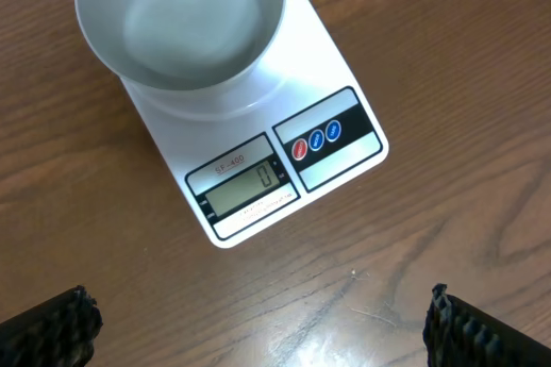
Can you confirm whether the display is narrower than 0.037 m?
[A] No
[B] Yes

B

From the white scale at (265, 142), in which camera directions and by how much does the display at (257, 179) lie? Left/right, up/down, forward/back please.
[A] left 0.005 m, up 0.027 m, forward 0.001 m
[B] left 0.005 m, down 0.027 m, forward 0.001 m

B

